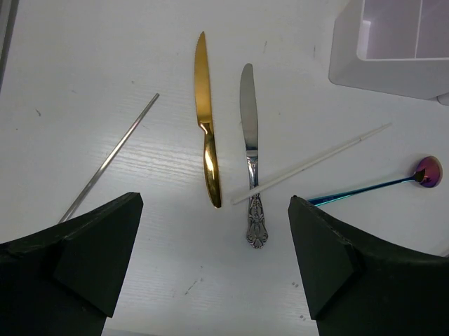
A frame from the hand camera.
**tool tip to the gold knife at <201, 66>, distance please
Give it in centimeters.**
24.0 cm

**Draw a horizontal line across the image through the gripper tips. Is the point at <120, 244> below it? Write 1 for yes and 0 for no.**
1

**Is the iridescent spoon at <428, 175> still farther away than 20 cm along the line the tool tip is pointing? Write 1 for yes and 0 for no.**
0

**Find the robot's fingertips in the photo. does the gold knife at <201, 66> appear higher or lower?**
higher

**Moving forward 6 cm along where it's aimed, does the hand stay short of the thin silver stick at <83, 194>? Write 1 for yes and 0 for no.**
1

